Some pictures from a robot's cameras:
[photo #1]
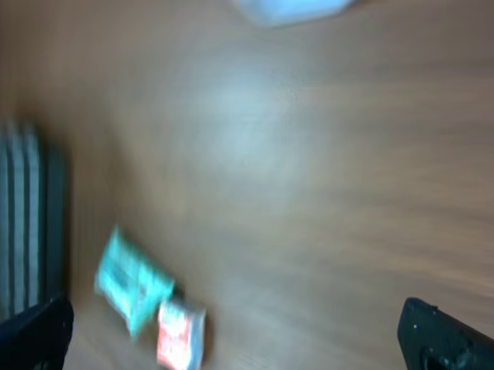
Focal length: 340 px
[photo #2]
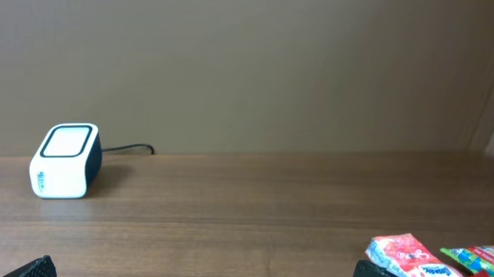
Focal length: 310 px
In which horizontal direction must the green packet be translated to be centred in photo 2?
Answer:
left
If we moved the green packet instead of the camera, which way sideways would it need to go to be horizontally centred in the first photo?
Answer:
right
